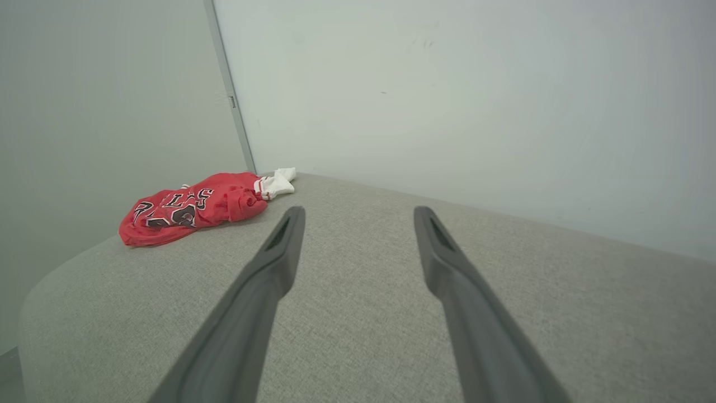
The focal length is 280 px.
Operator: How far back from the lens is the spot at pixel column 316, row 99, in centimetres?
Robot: Around 76.7 cm
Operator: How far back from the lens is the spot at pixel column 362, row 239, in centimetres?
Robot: Around 36.5 cm
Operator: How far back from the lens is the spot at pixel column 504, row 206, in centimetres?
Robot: Around 56.7 cm
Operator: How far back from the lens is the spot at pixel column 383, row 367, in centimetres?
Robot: Around 21.1 cm
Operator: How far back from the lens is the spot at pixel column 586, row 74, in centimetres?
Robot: Around 41.4 cm
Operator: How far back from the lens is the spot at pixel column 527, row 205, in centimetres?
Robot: Around 53.9 cm
